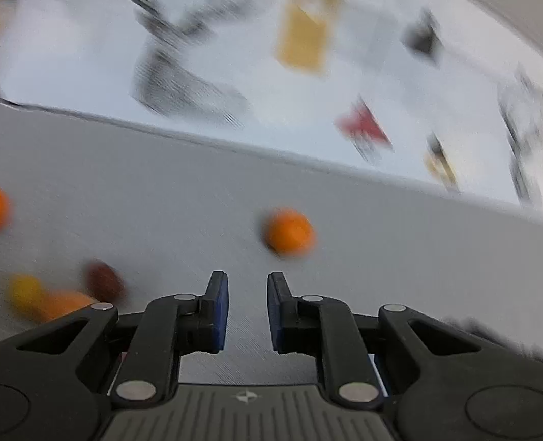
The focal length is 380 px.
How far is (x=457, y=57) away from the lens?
1.564 feet

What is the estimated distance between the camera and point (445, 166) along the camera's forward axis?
0.512 meters

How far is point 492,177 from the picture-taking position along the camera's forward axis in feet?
1.839

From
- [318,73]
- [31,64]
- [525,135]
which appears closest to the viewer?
[31,64]

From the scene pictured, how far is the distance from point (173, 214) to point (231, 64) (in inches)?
7.93

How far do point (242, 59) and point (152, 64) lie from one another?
103 mm

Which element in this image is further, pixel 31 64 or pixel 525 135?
pixel 525 135

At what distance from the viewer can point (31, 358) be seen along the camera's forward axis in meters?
0.064

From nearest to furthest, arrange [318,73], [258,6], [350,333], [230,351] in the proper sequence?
[350,333] → [230,351] → [258,6] → [318,73]

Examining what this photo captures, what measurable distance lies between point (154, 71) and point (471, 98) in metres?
0.468

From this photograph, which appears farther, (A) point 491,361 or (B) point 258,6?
(B) point 258,6

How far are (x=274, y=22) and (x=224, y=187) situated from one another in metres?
0.217

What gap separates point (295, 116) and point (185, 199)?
0.182 m

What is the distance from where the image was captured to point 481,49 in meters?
0.479

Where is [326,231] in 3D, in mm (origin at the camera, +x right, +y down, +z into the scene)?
(53, 11, 366)

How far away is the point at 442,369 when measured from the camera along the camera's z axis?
6.8 centimetres

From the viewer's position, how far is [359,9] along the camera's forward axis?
417mm

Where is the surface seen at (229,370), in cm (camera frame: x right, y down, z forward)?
(-2.9, 10.8, 25.5)

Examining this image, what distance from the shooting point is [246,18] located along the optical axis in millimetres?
394

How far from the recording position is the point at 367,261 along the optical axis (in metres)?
0.364

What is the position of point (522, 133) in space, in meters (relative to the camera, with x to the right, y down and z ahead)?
(0.473, -0.151, 0.582)

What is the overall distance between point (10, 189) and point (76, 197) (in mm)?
57
